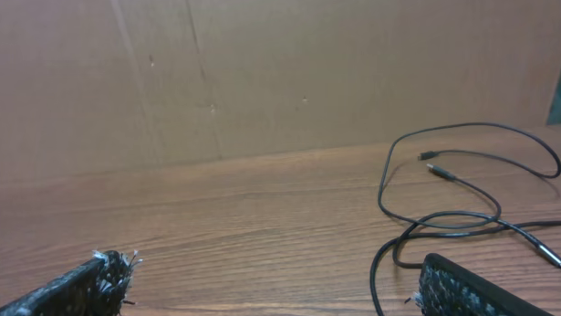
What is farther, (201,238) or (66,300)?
(201,238)

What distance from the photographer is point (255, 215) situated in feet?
1.467

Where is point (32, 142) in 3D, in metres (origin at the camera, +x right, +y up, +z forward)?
(-0.575, 0.035, 0.674)

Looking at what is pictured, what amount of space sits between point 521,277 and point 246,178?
0.408 metres

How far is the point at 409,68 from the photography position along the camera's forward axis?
1.826 feet

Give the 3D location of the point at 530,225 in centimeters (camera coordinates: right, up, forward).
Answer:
(29.4, -7.9, 34.8)

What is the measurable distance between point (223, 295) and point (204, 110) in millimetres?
398

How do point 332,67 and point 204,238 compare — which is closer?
point 204,238

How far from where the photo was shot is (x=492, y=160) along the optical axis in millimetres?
494

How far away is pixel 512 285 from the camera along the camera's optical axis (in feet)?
0.926

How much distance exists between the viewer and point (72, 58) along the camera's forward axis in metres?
0.588

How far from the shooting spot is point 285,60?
56.5cm

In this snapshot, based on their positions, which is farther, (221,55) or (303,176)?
(221,55)

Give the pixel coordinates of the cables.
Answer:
[444,215]

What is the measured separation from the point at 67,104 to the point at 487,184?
31.55 inches

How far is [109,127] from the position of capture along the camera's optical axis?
645 millimetres

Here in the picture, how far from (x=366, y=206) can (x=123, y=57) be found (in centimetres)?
53.3

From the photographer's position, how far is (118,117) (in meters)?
0.634
